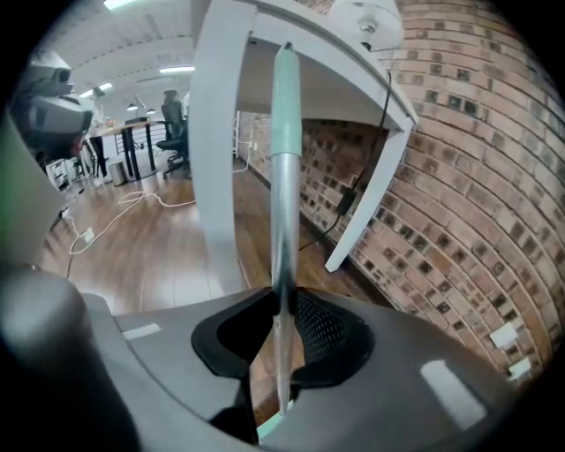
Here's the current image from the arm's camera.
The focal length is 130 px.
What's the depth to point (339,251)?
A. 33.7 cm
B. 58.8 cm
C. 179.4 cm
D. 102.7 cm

B

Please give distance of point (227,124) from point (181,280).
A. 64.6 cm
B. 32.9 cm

A

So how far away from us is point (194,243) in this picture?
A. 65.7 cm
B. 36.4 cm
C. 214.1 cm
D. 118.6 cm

A

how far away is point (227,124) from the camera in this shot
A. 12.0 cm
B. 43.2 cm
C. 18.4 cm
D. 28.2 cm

A

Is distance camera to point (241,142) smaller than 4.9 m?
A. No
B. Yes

B

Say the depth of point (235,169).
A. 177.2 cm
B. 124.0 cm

A

